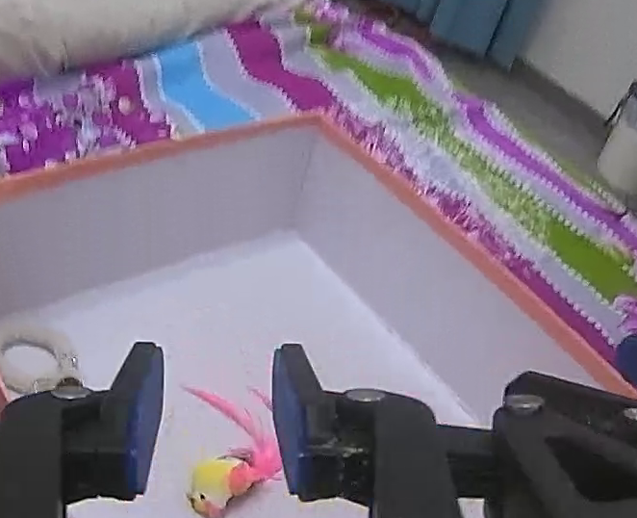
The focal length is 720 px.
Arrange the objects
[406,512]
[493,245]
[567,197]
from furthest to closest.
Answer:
[567,197]
[493,245]
[406,512]

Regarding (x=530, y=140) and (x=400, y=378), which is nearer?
(x=400, y=378)

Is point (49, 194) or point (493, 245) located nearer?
point (49, 194)

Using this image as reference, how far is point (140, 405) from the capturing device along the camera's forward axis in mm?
107

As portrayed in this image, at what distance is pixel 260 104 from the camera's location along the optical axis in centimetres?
74.6

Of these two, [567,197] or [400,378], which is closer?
[400,378]

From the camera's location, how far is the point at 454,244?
19.01 inches

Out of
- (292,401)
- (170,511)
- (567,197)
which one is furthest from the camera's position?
(567,197)

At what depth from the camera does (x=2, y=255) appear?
0.433m

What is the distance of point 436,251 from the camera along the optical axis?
0.497m

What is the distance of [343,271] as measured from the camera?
587mm

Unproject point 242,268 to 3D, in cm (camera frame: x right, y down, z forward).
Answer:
(-6.0, 0.7, 57.0)

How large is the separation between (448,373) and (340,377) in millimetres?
80

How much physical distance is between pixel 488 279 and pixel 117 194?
0.253 m

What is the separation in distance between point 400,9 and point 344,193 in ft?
7.007

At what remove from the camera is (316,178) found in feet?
1.891

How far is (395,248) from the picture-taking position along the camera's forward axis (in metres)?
0.530

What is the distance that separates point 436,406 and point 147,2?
1.793ft

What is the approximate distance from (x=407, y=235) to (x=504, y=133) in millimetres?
417

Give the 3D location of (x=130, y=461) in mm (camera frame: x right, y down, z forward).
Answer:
(-25, 28, 94)

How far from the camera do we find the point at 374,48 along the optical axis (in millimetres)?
928

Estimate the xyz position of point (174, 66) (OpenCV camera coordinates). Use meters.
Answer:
(-0.151, -0.204, 0.736)

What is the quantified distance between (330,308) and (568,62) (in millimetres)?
2053
